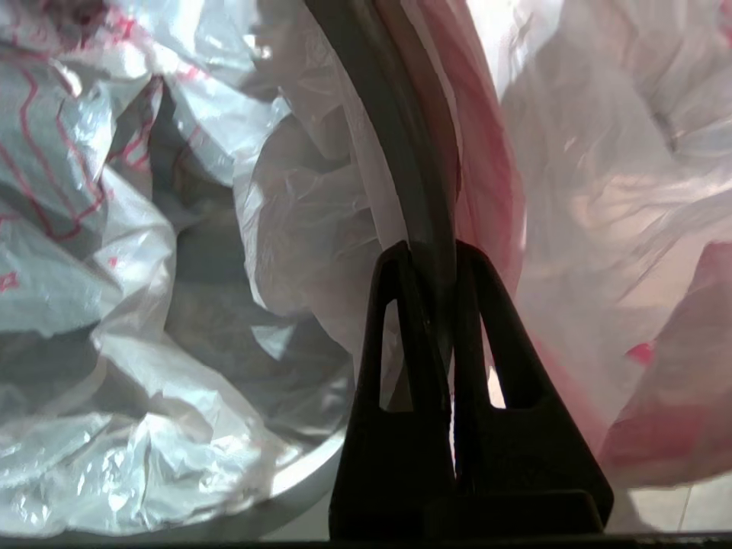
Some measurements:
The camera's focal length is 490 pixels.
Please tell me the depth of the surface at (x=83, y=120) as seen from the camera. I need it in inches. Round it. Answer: 9 inches
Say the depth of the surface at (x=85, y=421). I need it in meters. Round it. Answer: 0.19 meters
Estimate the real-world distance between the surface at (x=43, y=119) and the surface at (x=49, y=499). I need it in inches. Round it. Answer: 6 inches
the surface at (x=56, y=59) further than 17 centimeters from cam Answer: yes
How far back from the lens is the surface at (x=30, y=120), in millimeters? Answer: 210 millimeters
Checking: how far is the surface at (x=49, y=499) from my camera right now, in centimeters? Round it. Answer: 18 centimeters
